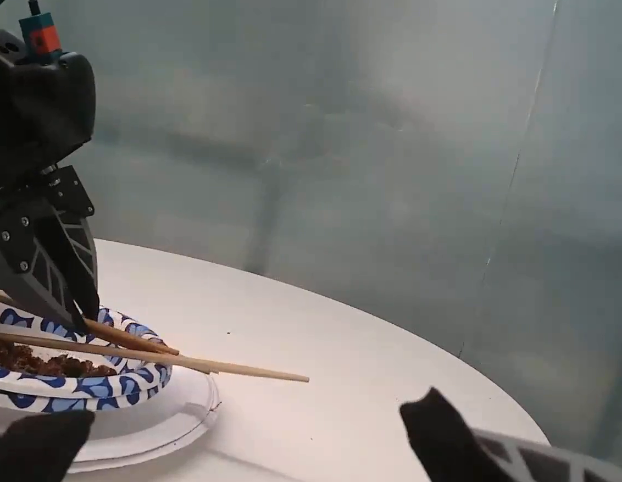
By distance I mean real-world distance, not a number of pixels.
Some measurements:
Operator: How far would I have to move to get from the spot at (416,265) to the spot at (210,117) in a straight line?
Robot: It's about 50.9 centimeters.
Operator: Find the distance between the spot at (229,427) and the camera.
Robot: About 37.2 centimeters.
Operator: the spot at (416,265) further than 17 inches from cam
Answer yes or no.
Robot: Yes
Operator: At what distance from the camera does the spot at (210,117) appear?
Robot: Close to 109.4 centimeters.
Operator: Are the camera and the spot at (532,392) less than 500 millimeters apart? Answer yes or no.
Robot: No
